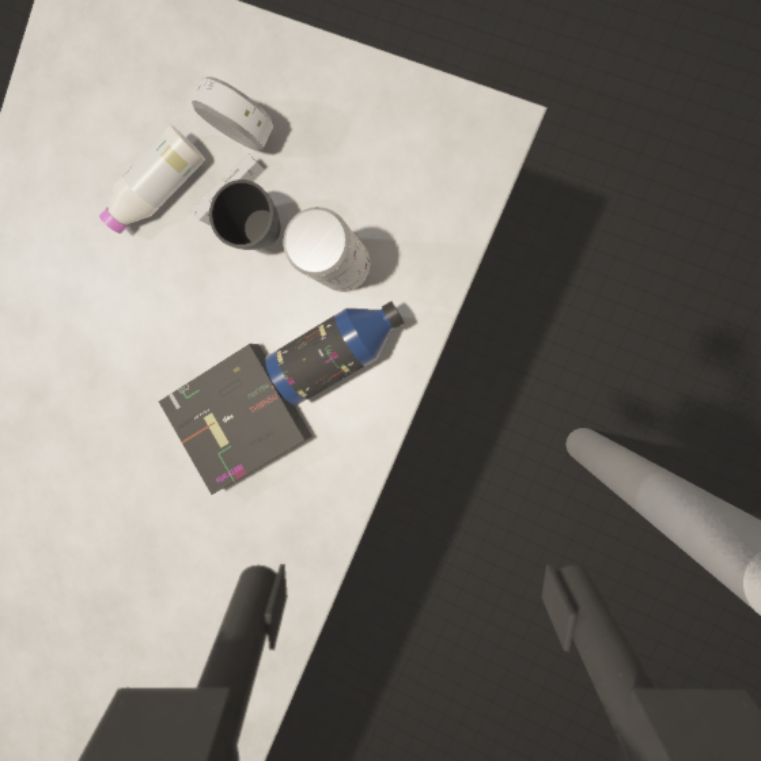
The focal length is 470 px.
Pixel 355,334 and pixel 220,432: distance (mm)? 213 millimeters
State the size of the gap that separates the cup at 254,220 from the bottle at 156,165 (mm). 70 millimeters
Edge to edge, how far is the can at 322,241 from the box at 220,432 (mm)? 111 millimeters
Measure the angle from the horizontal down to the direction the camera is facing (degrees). 81°
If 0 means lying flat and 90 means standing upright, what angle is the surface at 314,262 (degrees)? 0°
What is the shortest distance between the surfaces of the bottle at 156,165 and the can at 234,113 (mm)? 32 millimeters
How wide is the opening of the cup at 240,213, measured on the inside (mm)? 67 millimeters
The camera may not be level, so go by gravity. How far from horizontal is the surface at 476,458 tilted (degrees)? 0°
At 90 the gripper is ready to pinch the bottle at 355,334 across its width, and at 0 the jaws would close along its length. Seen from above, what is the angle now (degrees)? 30°
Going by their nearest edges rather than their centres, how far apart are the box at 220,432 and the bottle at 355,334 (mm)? 15 millimeters
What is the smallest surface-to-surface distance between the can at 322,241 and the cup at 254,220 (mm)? 42 millimeters
